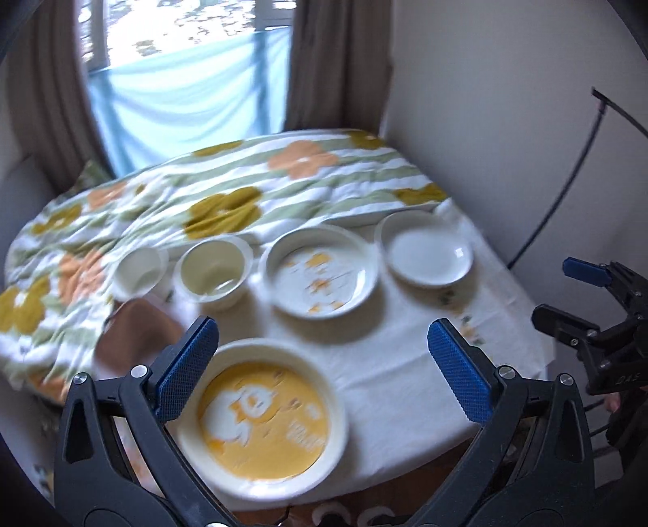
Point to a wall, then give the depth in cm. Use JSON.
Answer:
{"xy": [506, 121], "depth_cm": 60.2}

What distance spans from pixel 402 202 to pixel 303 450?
0.799 metres

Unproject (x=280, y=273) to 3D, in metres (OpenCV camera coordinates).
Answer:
(-0.071, 0.038, 0.392)

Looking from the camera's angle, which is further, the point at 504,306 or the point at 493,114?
the point at 493,114

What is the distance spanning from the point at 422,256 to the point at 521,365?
274 millimetres

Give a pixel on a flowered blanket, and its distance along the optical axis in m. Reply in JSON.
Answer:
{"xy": [227, 202], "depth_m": 0.775}

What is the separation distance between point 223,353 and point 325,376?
129 mm

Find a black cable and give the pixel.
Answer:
(570, 180)

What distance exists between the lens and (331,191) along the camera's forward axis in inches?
34.05

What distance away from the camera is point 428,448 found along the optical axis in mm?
212

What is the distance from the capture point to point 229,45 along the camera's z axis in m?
0.906

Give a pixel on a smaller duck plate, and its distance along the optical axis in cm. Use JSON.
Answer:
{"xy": [321, 276], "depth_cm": 39.3}

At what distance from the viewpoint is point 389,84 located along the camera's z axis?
44.23 inches

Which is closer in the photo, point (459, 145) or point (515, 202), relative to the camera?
point (515, 202)

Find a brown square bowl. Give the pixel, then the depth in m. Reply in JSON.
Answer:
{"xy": [137, 336], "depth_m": 0.270}

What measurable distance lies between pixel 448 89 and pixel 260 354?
1117 mm

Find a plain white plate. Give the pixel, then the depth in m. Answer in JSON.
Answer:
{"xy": [429, 255], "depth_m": 0.435}

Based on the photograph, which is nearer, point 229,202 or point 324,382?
point 324,382

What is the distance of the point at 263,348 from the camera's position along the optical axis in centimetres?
28.6

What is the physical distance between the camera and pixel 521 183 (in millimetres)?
622

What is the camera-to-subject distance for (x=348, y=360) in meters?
0.303

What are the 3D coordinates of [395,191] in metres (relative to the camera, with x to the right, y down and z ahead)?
(0.263, -0.213, 0.889)

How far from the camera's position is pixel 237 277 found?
0.370m
